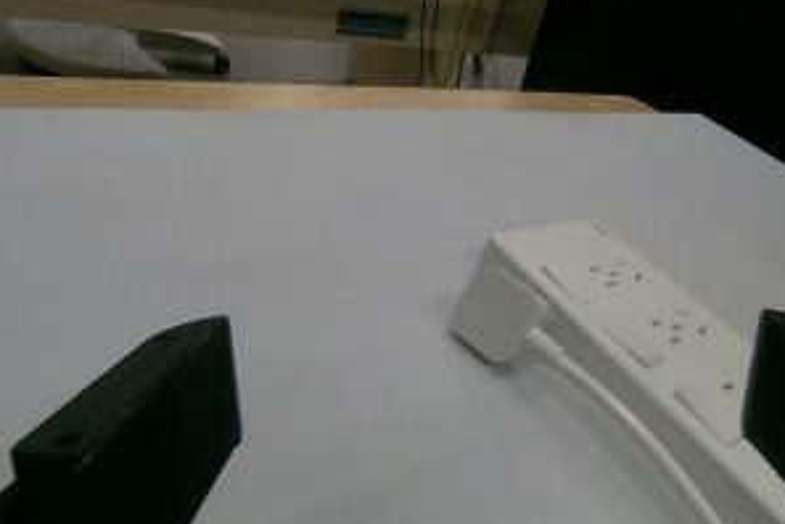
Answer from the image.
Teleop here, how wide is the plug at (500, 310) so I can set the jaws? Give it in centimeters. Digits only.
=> 3.5
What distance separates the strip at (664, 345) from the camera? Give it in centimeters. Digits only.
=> 26.5
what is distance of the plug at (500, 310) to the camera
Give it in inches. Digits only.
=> 10.0
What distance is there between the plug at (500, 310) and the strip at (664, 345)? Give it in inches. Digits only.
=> 3.2
